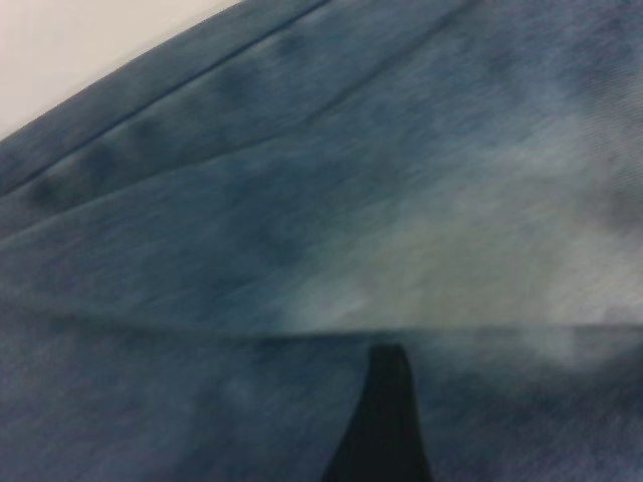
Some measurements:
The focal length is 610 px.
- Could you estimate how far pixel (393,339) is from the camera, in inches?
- 8.0in.
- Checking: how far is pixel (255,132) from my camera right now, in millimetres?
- 229mm.
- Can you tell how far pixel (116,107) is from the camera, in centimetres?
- 22.7cm.
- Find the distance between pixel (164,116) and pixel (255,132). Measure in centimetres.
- 3.4cm.
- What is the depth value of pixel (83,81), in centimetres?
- 22.7cm.
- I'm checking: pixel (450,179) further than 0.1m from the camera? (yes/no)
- Yes.
